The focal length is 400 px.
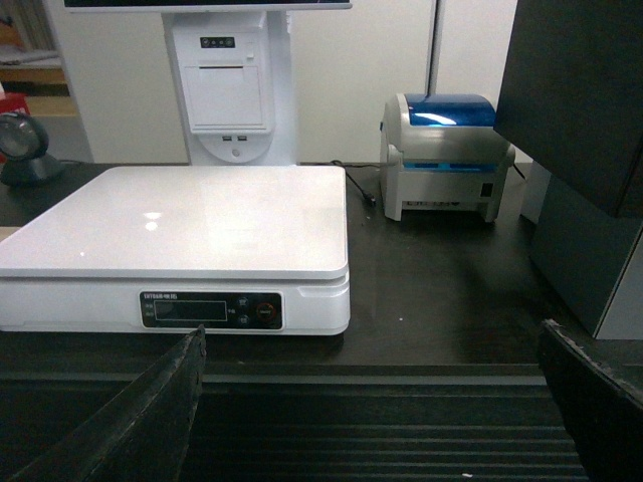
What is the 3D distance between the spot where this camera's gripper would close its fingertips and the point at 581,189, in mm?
305

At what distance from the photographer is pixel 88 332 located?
0.416 metres

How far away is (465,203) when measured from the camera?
63.5cm

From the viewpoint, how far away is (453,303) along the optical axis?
463 millimetres

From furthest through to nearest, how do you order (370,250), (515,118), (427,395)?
(370,250) > (515,118) > (427,395)

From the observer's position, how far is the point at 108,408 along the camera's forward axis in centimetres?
7.5

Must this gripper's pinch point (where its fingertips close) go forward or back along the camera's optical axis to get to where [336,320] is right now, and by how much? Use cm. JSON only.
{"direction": "forward", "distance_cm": 28.4}

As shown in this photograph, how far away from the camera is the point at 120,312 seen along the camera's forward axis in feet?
1.256

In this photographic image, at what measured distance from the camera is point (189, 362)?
8.9 cm

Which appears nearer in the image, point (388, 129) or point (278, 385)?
point (278, 385)

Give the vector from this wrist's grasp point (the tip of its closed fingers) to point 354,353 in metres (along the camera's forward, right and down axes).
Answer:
(0.294, 0.017, 0.079)

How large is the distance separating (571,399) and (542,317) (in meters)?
0.400

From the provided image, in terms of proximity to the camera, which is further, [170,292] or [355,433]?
[355,433]

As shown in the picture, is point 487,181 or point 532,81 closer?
point 532,81

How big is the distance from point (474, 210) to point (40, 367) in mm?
596

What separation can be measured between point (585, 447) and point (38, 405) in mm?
490

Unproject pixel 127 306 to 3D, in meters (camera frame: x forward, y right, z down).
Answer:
(0.380, -0.188, 0.053)

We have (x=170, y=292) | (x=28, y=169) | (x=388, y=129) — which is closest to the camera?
(x=170, y=292)

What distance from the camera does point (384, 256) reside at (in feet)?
1.822

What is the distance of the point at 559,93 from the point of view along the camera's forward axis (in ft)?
1.182

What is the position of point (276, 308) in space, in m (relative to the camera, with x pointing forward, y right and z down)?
(0.373, -0.046, 0.054)

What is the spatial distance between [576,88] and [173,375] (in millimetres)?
382

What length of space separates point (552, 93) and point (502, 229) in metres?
0.279

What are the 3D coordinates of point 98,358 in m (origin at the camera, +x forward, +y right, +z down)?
(0.390, -0.221, 0.105)

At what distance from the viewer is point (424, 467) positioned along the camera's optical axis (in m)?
0.456

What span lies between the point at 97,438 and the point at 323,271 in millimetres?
298

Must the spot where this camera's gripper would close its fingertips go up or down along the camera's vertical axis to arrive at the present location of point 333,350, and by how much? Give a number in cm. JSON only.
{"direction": "down", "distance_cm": 7.6}
